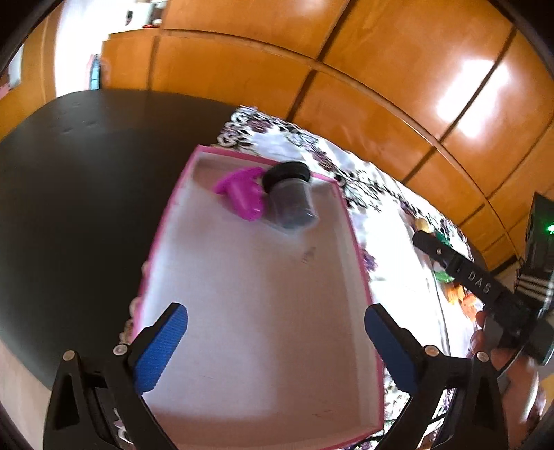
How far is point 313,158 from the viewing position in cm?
34.9

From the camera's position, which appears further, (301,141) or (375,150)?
(375,150)

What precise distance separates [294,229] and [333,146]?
0.29 metres

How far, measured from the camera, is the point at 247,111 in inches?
15.09

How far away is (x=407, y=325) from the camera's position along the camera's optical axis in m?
0.22

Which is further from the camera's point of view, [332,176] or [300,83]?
[300,83]

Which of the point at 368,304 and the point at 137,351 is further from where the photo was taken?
the point at 368,304

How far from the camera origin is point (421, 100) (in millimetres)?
335

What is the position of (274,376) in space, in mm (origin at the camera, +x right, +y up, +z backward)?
(-1, -106, -144)

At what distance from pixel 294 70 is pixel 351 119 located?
0.587 ft

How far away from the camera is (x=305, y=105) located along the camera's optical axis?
1.368ft

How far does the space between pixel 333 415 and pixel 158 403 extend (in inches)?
5.61

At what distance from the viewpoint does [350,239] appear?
22.5 cm

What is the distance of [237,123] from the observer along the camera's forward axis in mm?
342

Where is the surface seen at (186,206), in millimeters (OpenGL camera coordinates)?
(-92, 37, -205)

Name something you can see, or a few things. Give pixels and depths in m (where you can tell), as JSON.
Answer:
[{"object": "pink-rimmed box", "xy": [353, 242], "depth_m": 0.222}, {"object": "black lid", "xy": [286, 171], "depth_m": 0.214}, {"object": "dark round table", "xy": [77, 194]}]

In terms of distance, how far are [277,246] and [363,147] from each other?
43.2 centimetres

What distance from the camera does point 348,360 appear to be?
0.17 metres
